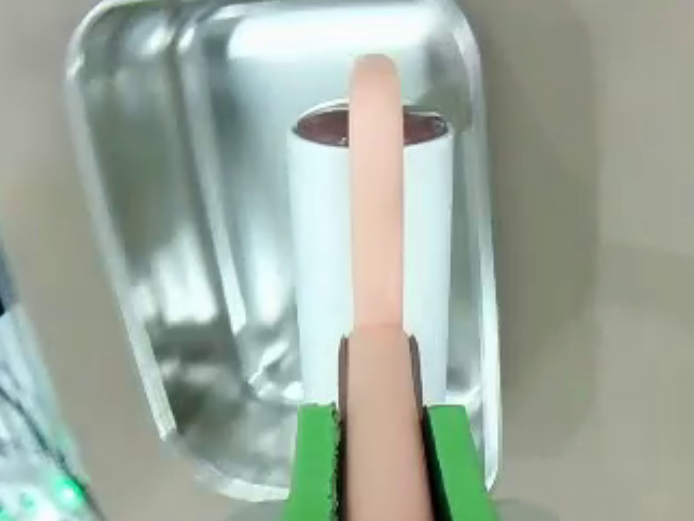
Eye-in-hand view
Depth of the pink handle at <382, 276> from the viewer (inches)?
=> 6.7
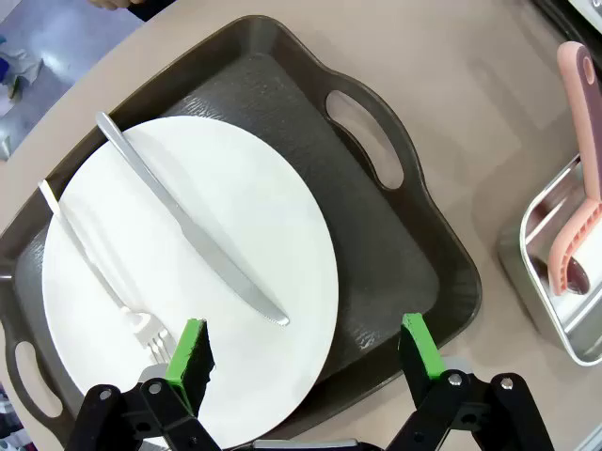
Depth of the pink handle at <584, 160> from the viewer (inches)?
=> 6.2
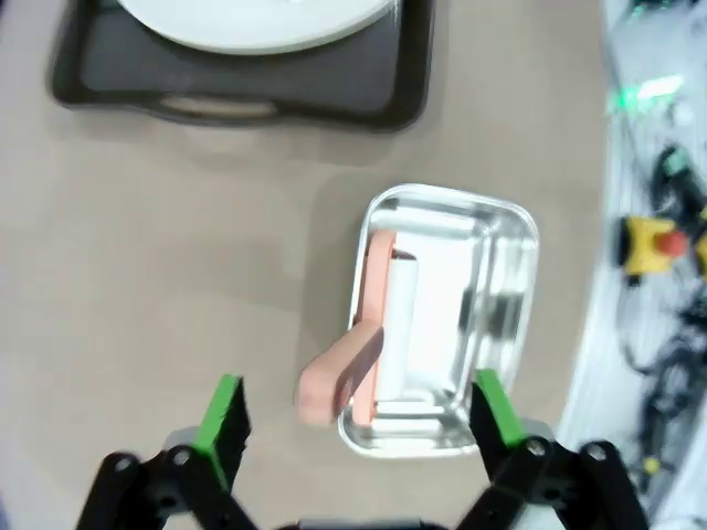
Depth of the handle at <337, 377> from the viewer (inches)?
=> 5.8
